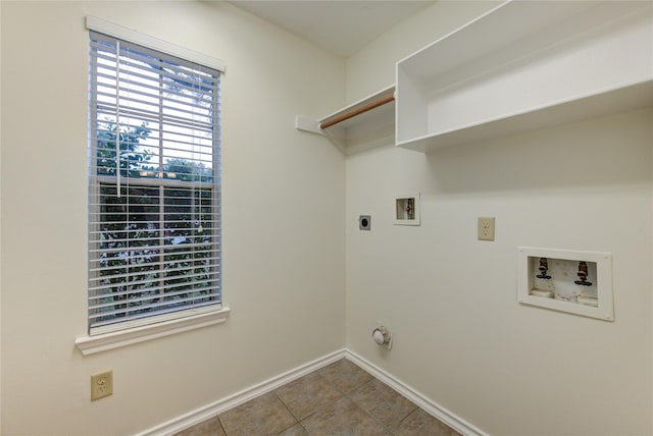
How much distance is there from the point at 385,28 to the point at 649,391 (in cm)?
225

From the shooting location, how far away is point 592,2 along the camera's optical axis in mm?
1030

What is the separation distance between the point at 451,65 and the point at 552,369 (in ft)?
5.00

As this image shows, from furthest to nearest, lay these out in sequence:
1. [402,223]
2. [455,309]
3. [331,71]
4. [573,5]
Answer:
1. [331,71]
2. [402,223]
3. [455,309]
4. [573,5]

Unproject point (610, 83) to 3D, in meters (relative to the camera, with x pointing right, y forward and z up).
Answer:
(1.07, 1.03, 0.51)

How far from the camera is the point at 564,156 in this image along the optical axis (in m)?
1.14

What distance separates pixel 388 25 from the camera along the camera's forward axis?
1848 millimetres

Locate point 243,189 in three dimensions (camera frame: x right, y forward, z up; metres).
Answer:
(-0.52, 1.71, 0.17)

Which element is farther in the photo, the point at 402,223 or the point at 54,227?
the point at 402,223

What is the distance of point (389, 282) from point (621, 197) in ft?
4.03

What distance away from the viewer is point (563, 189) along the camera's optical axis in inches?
45.2

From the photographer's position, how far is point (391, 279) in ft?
6.23

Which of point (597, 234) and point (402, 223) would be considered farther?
point (402, 223)

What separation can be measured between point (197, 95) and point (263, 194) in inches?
26.5

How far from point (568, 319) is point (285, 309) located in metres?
1.52

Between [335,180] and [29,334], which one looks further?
[335,180]

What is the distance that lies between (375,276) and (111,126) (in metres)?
1.78

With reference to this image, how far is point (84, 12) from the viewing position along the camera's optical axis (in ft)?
4.04

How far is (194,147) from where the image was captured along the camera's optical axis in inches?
61.2

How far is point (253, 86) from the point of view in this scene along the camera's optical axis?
68.9 inches

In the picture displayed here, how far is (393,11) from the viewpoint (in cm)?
171

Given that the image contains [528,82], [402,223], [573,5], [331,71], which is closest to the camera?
[573,5]

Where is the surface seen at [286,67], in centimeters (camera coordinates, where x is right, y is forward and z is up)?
(-28, 189, 104)
